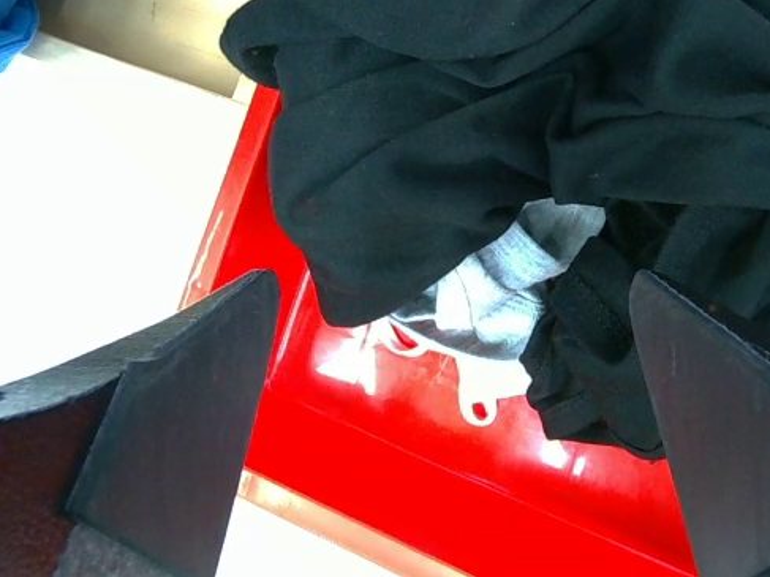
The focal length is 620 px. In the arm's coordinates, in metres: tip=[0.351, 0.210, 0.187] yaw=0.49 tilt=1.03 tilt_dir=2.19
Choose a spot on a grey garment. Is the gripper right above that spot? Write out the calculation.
Grey garment: at (483, 309)
Where the gripper would land: (505, 290)
Gap right in the picture ≈ -0.010 m
Gap up in the picture ≈ -0.007 m
Picture right, in the arm's axes = (cos(yaw), sin(yaw)) = (cos(0.49), sin(0.49)) = (0.882, 0.471)
Picture up, in the arm's axes = (-sin(yaw), cos(yaw)) = (-0.471, 0.882)
Move = gap right × picture right + gap up × picture up = -0.010 × (0.882, 0.471) + (-0.007) × (-0.471, 0.882) = (-0.006, -0.011) m
Goal = tip + move = (0.351, 0.210) + (-0.006, -0.011) = (0.345, 0.199) m
Distance to move = √((-0.006)² + (-0.011)²) = 0.013 m
Lined up (within 0.02 m)? 0.013 < 0.02, so yes
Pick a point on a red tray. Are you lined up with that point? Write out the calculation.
Red tray: at (361, 429)
Where the gripper would land: (505, 290)
Gap right in the picture ≈ -0.088 m
Gap up in the picture ≈ -0.070 m
Picture right, in the arm's axes = (cos(yaw), sin(yaw)) = (cos(0.49), sin(0.49)) = (0.882, 0.471)
Picture up, in the arm's axes = (-sin(yaw), cos(yaw)) = (-0.471, 0.882)
Move = gap right × picture right + gap up × picture up = -0.088 × (0.882, 0.471) + (-0.070) × (-0.471, 0.882) = (-0.045, -0.103) m
Goal = tip + move = (0.351, 0.210) + (-0.045, -0.103) = (0.306, 0.107) m
Distance to move = √((-0.045)² + (-0.103)²) = 0.112 m
Lined up (within 0.02 m)? 0.112 ≥ 0.02, so no
